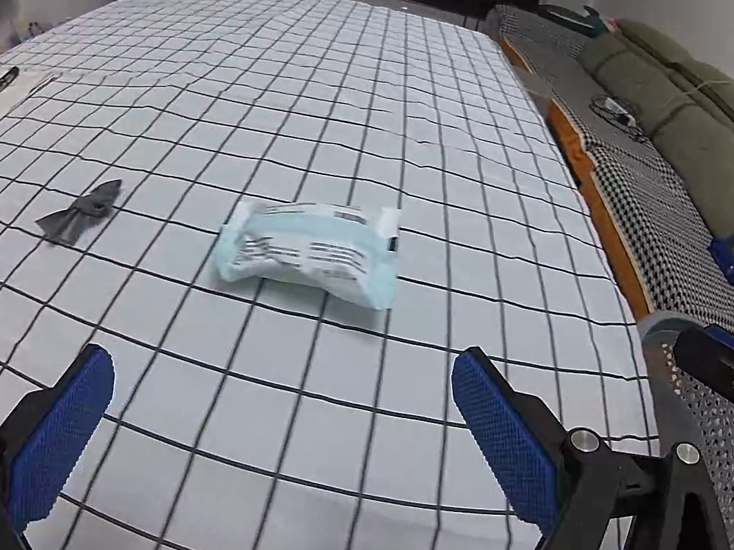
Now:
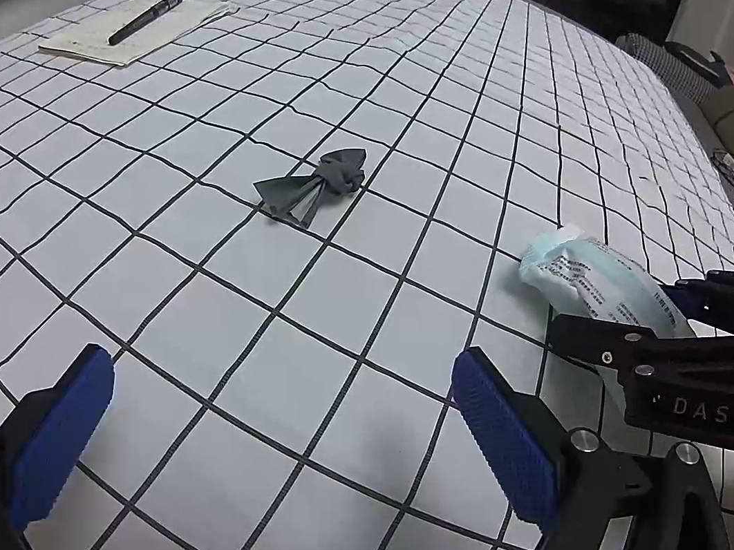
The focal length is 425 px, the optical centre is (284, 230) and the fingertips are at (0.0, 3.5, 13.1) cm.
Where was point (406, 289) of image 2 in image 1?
[136, 276]
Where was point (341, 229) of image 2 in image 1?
[96, 242]
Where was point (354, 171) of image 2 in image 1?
[101, 199]
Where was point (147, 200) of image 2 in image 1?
out of view
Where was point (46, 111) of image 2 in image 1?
out of view
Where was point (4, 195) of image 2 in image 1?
out of view
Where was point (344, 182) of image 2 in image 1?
[94, 208]
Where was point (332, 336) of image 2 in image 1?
[79, 315]
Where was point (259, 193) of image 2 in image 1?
[41, 227]
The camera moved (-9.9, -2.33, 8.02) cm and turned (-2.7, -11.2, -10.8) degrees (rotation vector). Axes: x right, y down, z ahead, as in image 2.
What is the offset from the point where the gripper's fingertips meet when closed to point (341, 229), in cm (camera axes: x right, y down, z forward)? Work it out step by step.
Match in image 1: (96, 242)
Lens distortion: too large to triangulate
Depth ≈ 20.7 cm
Right of the camera = (x - centre x) * depth / focal length = (341 - 284) * 20.7 / 425 = 2.8 cm
Down from the camera = (y - centre y) * depth / focal length = (229 - 230) * 20.7 / 425 = 0.0 cm
From the fingertips = (right, down, depth) - fingertips = (2.8, 0.0, 20.7) - (0.0, 3.5, 13.1) = (2.8, -3.5, 7.6) cm
If I closed now, would that point be between the fingertips? no
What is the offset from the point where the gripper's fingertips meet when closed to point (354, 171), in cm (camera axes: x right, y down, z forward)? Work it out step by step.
Match in image 1: (101, 199)
Lens distortion: too large to triangulate
Depth ≈ 21.9 cm
Right of the camera = (x - centre x) * depth / focal length = (354 - 284) * 21.9 / 425 = 3.6 cm
Down from the camera = (y - centre y) * depth / focal length = (171 - 230) * 21.9 / 425 = -3.0 cm
From the fingertips = (right, down, depth) - fingertips = (3.6, -3.0, 21.9) - (0.0, 3.5, 13.1) = (3.6, -6.5, 8.8) cm
If I closed now, would that point be between the fingertips? no
